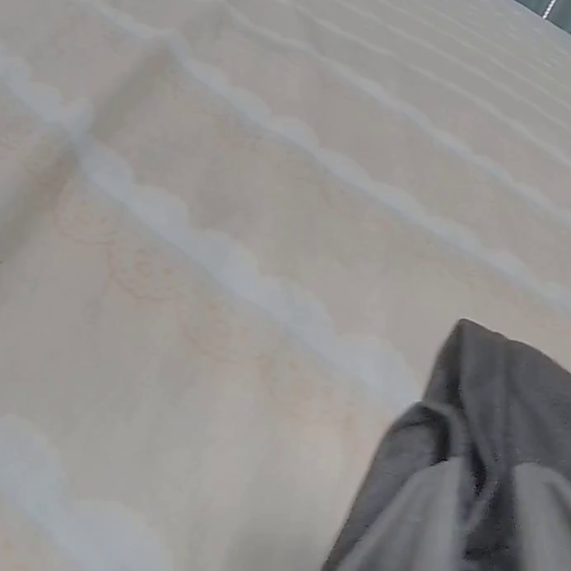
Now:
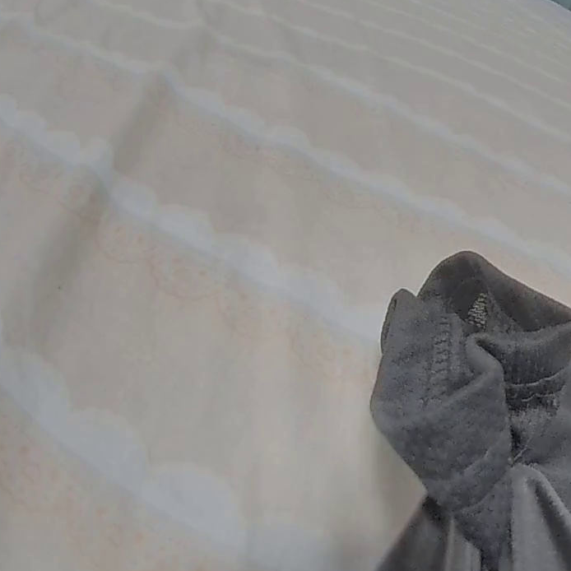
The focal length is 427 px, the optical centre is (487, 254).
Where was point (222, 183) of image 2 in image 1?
[211, 169]
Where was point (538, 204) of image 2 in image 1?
[556, 241]
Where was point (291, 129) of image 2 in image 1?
[298, 122]
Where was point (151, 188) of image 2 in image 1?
[130, 163]
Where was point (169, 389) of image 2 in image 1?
[105, 408]
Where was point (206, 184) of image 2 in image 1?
[193, 168]
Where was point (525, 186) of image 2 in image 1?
[543, 220]
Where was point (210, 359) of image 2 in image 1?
[160, 378]
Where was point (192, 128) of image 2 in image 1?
[189, 104]
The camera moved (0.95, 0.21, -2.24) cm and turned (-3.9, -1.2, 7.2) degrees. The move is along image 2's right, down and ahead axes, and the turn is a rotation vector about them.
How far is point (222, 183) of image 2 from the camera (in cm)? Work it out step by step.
Match in image 1: (211, 169)
Lens distortion: too large to triangulate
Depth ≈ 16.1 cm
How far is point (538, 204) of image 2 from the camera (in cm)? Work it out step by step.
Match in image 1: (556, 241)
Lens distortion: small
With the camera's turn undone = (556, 241) rotated by (3.9, 1.2, -7.2) degrees = (562, 203)
Parallax in x = 562 − 538 = 24 px
Pixels from centre = 562 − 487 = 75 px
Depth = (focal length × move right − pixels from centre × move ahead) ÷ parallax = (427 × 0.95 − 75 × (-2.24)) ÷ 24 = (405.65 − (-168)) ÷ 24 = 573.65 ÷ 24 = 23.9 cm
